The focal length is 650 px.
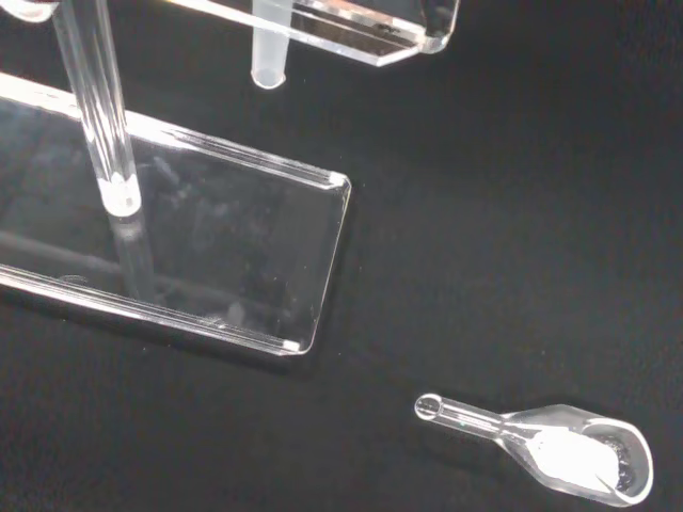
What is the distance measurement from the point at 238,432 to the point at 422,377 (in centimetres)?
8.5

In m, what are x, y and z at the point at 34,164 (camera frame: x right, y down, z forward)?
(-0.142, -0.042, 0.302)

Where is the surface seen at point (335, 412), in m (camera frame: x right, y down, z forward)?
(-0.004, 0.067, 0.283)

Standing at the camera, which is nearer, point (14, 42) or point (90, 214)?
point (90, 214)

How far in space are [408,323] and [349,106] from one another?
0.126 meters

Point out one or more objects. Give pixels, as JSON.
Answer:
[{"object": "glass scoop", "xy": [555, 449]}]

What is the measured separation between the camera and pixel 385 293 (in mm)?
311

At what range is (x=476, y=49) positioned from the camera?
389mm

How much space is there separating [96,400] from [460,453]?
155 millimetres

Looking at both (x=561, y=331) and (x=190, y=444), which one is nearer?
(x=190, y=444)

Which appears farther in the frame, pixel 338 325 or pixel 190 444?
pixel 338 325

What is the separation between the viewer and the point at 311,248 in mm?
312

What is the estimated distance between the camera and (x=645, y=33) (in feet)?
1.389

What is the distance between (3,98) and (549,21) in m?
0.314

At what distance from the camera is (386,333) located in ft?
0.993

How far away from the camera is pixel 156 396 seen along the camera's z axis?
271 mm

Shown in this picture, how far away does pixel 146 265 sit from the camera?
29.2 cm

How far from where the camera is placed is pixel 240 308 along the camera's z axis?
11.52 inches
